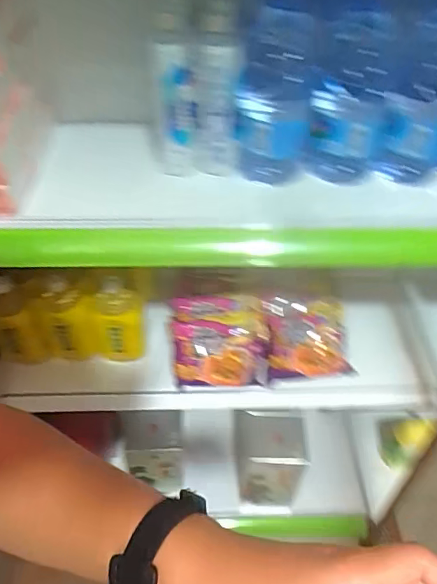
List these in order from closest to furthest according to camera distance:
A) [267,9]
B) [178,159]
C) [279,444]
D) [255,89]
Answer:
[267,9] → [255,89] → [178,159] → [279,444]

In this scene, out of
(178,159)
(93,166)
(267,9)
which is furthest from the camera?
(93,166)

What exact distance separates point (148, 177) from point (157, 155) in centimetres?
4.1

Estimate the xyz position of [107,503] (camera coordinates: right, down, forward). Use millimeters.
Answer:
(-78, 148, 332)

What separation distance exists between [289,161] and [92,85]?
16.82 inches

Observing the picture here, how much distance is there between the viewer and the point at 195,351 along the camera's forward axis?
895mm

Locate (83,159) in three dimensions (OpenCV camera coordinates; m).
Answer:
(-0.240, -0.236, 0.834)

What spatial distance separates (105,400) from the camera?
925mm

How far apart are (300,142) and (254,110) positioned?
0.085m

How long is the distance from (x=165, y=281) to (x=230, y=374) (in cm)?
26.8

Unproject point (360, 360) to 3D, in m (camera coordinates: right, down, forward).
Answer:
(0.388, 0.185, 1.261)

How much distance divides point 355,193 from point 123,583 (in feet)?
1.929

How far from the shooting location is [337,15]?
0.534m

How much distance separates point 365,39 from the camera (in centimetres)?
56.0

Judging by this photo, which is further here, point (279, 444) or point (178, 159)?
point (279, 444)

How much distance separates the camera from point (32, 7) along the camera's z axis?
2.796 feet

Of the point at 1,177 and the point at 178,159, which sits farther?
the point at 178,159

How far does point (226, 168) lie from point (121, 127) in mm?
225

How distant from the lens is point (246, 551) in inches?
11.34

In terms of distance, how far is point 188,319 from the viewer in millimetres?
925

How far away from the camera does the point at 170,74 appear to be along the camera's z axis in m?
0.645

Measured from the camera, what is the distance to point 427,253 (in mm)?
633

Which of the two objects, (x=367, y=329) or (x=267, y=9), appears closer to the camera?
(x=267, y=9)
